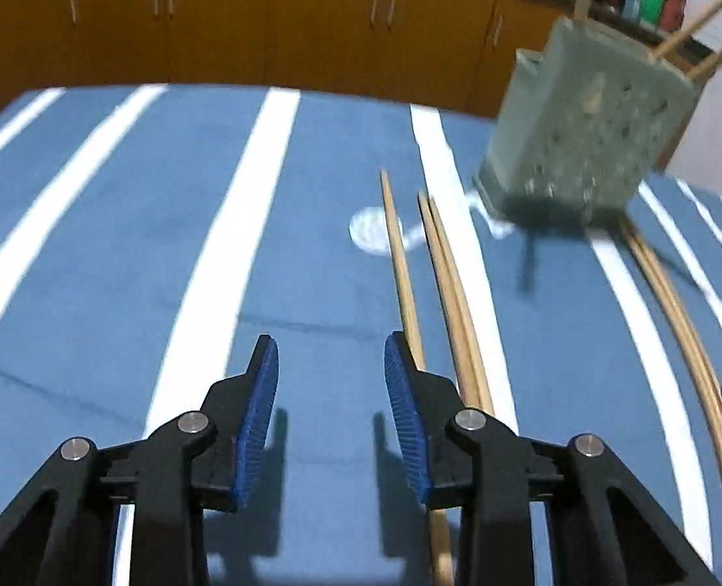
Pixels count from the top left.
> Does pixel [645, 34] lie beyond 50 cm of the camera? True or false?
True.
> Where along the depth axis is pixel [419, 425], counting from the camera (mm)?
85 mm.
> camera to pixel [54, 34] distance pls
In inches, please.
38.7 in.
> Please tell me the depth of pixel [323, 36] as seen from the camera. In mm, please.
1157 mm.
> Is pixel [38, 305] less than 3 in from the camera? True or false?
False.
